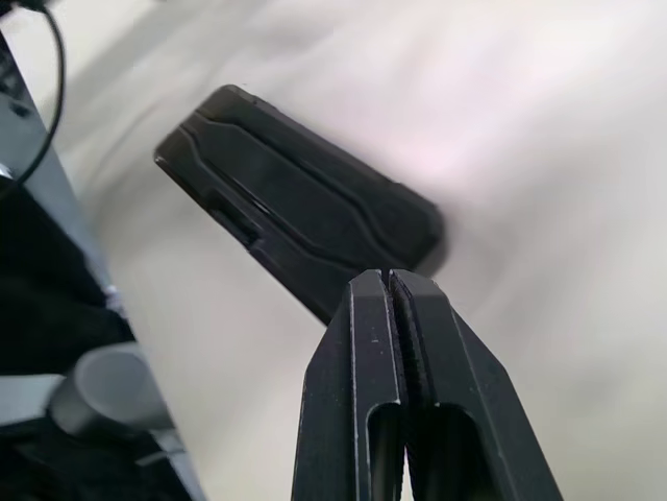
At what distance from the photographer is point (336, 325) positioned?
72 mm

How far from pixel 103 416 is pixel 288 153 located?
1.005ft

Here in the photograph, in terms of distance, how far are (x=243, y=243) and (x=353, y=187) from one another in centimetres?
6.8

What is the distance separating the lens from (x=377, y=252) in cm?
19.6

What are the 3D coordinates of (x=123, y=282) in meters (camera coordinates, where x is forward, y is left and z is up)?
(0.283, 0.143, -0.022)

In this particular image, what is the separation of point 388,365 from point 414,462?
16 mm

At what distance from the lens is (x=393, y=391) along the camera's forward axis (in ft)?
0.191

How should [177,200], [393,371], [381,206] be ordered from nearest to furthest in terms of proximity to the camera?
[393,371] → [381,206] → [177,200]

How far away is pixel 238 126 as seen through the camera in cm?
26.9

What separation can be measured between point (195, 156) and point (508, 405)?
25.5 cm

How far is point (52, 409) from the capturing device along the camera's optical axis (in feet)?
1.199

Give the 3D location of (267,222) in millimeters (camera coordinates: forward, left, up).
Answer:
(226, 34, 16)

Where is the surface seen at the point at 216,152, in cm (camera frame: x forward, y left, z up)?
(26.5, 7.4, 6.3)

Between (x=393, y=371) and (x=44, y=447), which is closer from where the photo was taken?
(x=393, y=371)

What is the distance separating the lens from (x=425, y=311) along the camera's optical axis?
0.071m

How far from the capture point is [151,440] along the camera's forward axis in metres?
0.405

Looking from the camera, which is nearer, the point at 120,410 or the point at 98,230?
the point at 98,230

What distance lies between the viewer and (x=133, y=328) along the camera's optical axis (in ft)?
0.858

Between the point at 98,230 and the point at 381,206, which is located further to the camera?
the point at 98,230

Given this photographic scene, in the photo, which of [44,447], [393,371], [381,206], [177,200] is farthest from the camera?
[44,447]

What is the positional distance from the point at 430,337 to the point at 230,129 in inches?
9.40

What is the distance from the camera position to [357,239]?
0.661ft

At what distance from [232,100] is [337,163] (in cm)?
10.6
